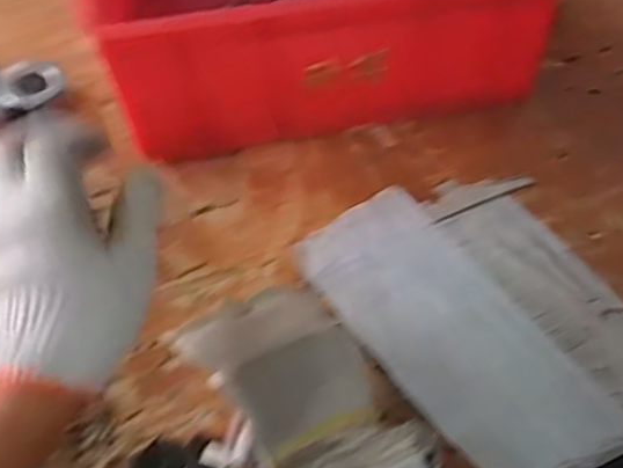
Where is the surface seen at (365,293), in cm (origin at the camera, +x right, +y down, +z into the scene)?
(4.4, 4.9, 56.8)

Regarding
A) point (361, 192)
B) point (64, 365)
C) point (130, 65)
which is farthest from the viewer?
point (361, 192)

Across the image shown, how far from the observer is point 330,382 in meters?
0.416

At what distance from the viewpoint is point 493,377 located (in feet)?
1.718

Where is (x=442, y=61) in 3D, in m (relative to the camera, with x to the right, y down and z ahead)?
(0.117, -0.152, 0.622)

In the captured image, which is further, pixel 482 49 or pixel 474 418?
pixel 482 49

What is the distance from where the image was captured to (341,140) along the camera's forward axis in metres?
0.680

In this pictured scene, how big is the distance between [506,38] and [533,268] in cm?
20.4

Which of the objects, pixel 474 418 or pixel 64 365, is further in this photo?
pixel 474 418

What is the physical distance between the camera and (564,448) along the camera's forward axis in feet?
1.585

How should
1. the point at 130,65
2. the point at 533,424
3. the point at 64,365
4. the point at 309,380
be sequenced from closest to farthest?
1. the point at 64,365
2. the point at 309,380
3. the point at 533,424
4. the point at 130,65

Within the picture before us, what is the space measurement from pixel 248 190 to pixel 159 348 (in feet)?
0.570

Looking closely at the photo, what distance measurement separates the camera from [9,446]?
349mm

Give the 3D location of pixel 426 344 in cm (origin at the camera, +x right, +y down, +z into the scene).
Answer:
(9.0, 8.7, 53.8)

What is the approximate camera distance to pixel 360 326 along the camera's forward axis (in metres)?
0.551

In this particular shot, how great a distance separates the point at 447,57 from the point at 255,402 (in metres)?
0.363

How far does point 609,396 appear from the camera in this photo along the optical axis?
1.688 feet

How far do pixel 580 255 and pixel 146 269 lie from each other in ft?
1.238

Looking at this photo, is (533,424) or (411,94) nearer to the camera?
(533,424)

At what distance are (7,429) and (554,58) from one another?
0.648m

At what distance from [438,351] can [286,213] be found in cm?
19.2

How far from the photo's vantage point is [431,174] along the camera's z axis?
650 millimetres

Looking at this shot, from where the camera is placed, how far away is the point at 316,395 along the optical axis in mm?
410
